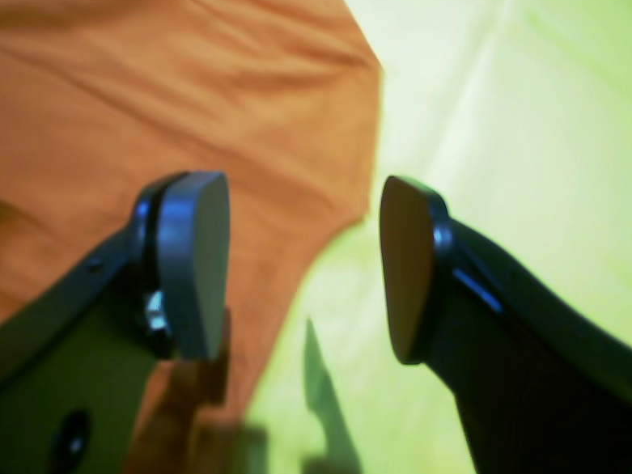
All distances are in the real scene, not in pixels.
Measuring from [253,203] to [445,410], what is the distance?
0.562 feet

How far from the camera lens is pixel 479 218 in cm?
31.3

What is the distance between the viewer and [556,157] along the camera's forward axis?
0.347 metres

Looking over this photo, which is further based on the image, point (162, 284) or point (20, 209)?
point (20, 209)

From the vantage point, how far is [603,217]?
0.355 m

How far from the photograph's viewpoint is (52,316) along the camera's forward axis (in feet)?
0.219

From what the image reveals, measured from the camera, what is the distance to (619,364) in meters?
0.059

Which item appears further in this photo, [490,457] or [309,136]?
[309,136]

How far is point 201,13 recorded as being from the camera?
0.256 meters

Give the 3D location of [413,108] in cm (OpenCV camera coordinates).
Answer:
(6.6, -8.8, 30.4)

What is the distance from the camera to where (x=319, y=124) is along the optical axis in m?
0.276

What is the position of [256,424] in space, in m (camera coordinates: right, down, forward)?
(-0.032, 0.100, 0.240)

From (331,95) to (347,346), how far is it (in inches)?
6.17

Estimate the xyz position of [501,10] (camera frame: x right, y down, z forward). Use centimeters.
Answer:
(14.5, -17.8, 34.7)

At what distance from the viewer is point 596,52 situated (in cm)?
38.1

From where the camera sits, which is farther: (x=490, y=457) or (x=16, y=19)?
(x=16, y=19)

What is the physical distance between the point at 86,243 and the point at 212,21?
148mm

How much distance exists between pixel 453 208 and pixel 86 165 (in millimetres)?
228

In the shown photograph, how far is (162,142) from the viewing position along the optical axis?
0.784 feet

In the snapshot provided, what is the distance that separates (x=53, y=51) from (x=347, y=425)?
260mm
